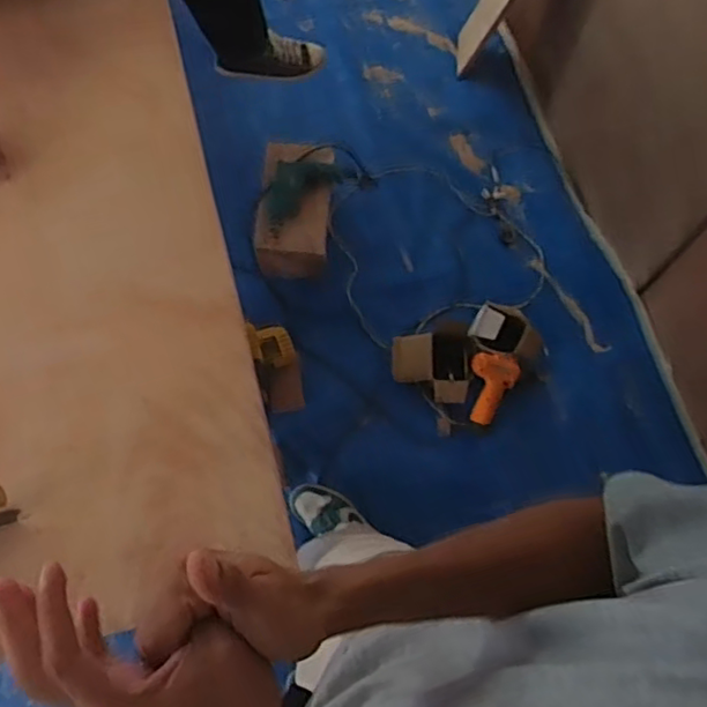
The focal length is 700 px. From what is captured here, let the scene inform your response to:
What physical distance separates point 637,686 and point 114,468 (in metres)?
0.802

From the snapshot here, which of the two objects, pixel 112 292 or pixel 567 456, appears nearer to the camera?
pixel 112 292

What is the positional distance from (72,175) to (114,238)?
142 millimetres

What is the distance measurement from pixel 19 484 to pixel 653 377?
1.640 m

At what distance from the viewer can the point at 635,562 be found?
437mm

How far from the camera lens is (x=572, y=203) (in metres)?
2.117

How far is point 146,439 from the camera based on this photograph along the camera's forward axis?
987 millimetres

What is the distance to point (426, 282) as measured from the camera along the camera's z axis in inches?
76.94

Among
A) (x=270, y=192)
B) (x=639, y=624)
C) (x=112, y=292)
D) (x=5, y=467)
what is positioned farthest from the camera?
(x=270, y=192)

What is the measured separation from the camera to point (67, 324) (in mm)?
1033

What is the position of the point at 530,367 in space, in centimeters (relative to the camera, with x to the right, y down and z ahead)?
(48.1, 3.9, 191.3)

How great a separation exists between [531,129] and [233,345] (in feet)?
5.252

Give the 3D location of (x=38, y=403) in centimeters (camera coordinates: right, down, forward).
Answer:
(-43.9, 7.0, 98.1)

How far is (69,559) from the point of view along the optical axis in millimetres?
926

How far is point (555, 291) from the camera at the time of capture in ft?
6.642

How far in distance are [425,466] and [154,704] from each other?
1.465 metres

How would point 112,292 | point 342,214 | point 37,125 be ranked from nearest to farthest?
1. point 112,292
2. point 37,125
3. point 342,214

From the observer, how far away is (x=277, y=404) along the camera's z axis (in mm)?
1773

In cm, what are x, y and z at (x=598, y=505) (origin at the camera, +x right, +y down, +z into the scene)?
(16.3, 10.1, 46.8)

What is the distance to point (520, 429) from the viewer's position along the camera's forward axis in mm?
1812

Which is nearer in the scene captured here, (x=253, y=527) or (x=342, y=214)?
(x=253, y=527)

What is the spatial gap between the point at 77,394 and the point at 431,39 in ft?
6.637

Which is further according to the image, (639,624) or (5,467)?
(5,467)
